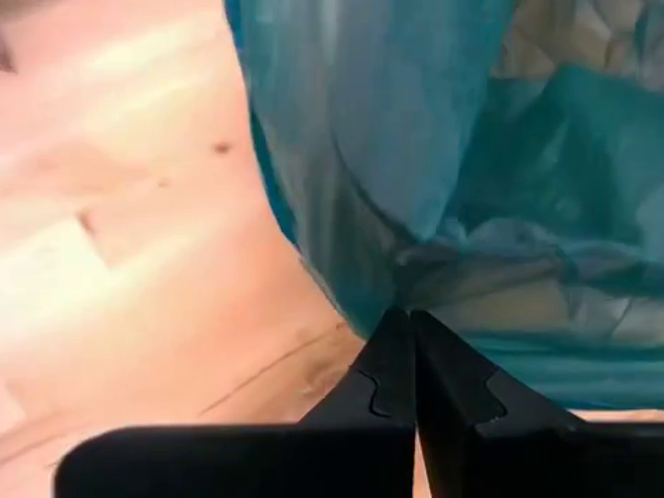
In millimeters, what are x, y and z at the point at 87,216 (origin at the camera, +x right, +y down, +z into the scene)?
(-150, -20, 290)

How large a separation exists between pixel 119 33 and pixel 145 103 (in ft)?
0.164

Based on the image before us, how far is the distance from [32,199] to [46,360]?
3.80 inches

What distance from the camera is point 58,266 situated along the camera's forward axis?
0.931 ft

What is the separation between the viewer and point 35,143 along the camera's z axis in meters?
0.291

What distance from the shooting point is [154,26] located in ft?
1.028

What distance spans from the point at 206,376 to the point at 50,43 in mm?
234

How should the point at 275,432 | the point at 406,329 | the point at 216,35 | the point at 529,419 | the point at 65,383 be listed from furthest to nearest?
the point at 216,35 > the point at 65,383 > the point at 406,329 > the point at 529,419 > the point at 275,432

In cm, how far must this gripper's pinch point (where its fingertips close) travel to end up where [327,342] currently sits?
20.3

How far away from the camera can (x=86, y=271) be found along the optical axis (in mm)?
286

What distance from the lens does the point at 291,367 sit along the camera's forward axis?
0.299 metres

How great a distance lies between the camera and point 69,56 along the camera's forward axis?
30.2 centimetres

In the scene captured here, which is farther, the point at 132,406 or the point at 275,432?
the point at 132,406

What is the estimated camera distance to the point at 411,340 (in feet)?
0.274

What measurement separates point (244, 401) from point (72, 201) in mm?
164

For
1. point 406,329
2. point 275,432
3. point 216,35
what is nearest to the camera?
point 275,432

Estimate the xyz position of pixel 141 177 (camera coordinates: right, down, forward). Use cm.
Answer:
(-12.1, -4.6, 29.9)

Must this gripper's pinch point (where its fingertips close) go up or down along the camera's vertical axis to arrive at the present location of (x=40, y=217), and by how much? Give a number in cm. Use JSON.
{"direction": "up", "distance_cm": 3.9}

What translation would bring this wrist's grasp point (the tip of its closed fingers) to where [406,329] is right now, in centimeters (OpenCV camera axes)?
(-0.5, -0.4, -1.9)

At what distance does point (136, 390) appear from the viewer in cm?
28.1

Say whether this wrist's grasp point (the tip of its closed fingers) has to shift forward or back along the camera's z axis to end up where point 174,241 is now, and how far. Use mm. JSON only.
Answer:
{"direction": "forward", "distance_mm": 189}

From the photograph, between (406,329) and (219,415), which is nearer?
(406,329)

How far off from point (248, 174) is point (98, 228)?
3.84 inches

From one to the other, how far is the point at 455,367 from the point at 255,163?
0.862 ft

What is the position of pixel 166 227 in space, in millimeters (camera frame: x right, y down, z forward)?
(-105, -14, 297)

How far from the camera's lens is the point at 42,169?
290mm

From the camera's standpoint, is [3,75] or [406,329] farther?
[3,75]
